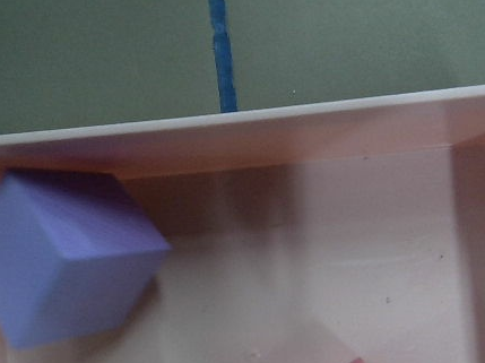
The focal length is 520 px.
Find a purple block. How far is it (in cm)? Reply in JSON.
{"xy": [63, 255], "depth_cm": 23.5}
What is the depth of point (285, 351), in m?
0.309
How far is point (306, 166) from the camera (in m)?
0.307
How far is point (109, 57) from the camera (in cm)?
31.6
